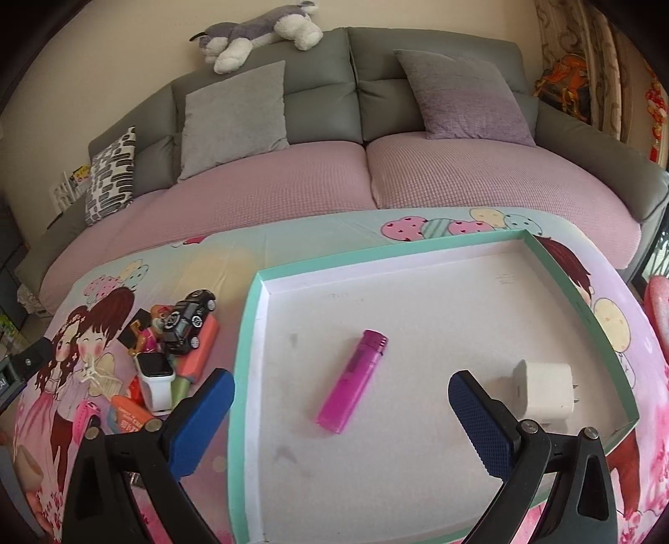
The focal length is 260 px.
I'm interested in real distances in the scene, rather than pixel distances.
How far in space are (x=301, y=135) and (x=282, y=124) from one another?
0.272 ft

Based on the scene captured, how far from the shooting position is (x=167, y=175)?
83.2cm

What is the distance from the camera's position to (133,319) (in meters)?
0.229

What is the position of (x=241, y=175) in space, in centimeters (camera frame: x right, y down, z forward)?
(-24.3, -29.7, 55.8)

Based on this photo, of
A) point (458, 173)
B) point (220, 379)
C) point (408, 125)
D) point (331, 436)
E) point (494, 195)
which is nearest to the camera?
point (220, 379)

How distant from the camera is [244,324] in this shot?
0.640 feet

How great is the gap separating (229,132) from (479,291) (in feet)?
2.647

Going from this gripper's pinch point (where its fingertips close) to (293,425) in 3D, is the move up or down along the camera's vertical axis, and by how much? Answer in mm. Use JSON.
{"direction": "down", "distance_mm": 54}

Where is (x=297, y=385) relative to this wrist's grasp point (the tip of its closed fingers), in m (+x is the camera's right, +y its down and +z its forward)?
(-0.032, 0.030, 0.053)

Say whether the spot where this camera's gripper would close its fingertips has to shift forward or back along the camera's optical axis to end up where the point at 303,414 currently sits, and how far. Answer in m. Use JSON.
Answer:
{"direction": "forward", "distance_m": 0.037}

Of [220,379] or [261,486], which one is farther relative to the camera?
[261,486]

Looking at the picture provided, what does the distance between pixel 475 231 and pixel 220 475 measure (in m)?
0.352

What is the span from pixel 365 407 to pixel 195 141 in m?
0.896

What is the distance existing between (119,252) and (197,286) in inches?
16.04

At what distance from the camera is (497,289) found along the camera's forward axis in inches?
8.24

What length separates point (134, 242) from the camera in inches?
18.13

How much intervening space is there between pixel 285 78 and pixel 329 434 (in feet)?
3.364

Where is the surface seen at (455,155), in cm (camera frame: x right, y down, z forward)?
(25.8, -30.8, 46.5)

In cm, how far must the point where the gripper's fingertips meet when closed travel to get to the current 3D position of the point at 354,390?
4.5

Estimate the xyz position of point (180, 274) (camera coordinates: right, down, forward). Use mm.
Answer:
(-219, -29, 306)

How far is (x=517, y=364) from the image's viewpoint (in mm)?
144

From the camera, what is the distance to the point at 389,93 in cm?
65.5

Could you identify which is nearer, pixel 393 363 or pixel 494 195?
pixel 393 363

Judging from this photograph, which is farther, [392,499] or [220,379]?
[392,499]

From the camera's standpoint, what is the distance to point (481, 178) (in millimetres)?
388

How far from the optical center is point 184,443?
62 millimetres

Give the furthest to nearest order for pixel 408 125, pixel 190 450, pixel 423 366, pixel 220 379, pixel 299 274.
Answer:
1. pixel 408 125
2. pixel 299 274
3. pixel 423 366
4. pixel 220 379
5. pixel 190 450
